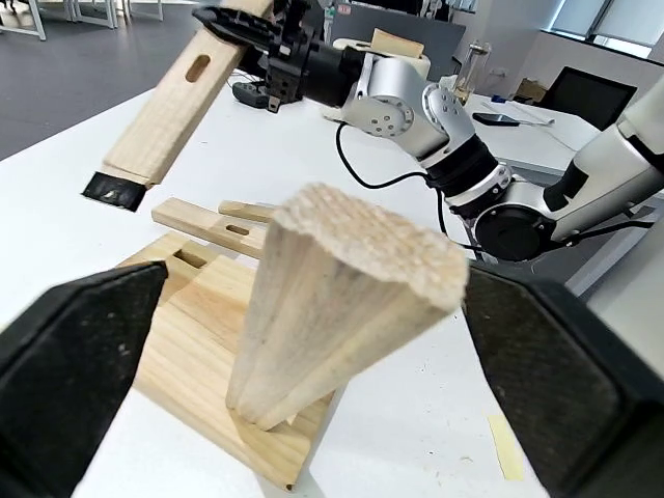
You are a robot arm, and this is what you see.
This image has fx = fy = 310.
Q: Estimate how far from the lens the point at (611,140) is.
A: 28.6 cm
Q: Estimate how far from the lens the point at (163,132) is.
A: 23.6 cm
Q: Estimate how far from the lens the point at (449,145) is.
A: 31.0 cm
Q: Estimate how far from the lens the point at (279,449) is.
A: 20.9 cm
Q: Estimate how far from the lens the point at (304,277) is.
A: 8.3 cm
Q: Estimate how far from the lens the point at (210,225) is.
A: 37.7 cm
